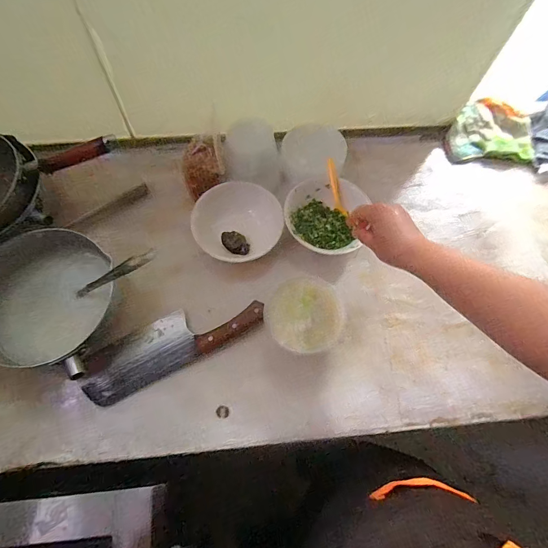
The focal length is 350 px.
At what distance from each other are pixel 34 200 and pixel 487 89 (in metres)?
1.414

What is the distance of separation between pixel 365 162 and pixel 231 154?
0.836ft

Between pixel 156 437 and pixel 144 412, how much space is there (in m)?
0.037

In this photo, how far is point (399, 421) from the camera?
493mm

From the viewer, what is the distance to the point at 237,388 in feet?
1.641

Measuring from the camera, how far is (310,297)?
0.482m

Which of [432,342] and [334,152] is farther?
[334,152]

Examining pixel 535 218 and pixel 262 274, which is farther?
pixel 535 218

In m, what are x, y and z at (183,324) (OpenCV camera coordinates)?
(-0.138, 0.077, 0.523)

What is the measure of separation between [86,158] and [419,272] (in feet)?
1.793

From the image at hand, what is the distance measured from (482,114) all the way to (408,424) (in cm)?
58.1

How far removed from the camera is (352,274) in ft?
1.873

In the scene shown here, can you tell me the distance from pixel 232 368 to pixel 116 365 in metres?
0.167

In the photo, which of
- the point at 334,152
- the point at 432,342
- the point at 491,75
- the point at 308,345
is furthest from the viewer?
the point at 491,75

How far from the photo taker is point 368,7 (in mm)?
588

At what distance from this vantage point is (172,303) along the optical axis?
54.1 cm

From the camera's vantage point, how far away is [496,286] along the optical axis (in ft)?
1.161

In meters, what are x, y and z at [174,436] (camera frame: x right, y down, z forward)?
(-0.136, 0.222, 0.473)

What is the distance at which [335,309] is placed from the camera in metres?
0.483

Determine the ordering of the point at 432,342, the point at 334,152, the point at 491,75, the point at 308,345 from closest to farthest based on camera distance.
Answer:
the point at 308,345
the point at 432,342
the point at 334,152
the point at 491,75

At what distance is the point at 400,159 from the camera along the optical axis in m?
0.672

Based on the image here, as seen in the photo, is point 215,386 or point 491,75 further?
point 491,75

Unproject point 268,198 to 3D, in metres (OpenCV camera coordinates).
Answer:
(-0.009, -0.124, 0.568)
